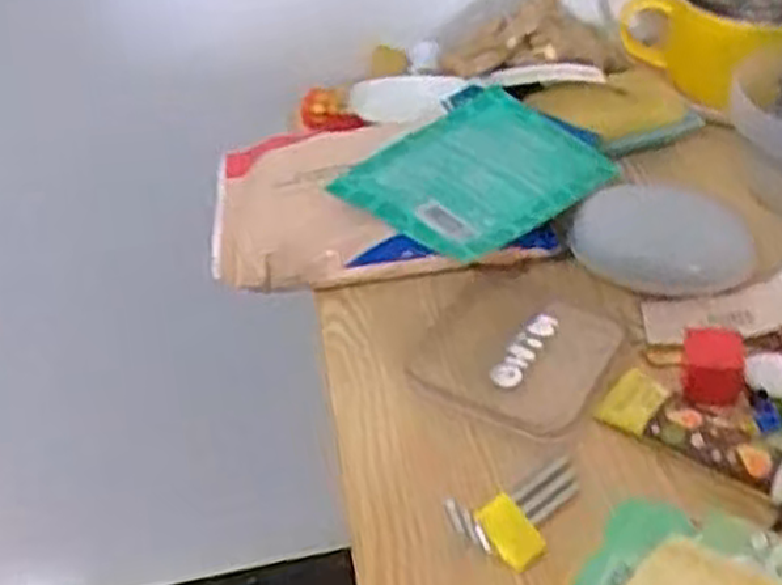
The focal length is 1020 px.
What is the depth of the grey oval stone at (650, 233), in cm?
67.3
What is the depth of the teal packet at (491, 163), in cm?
71.4
